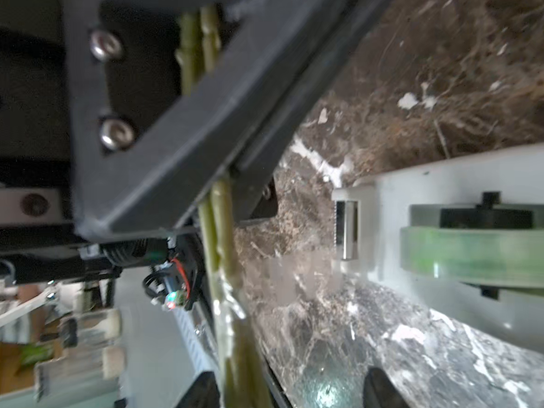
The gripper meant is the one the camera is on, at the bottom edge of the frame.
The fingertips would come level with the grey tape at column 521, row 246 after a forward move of 0.8 cm.
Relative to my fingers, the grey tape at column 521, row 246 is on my right.
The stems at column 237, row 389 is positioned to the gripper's left.
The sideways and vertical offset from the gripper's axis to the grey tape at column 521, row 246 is 6.1 cm to the right and 4.2 cm up.
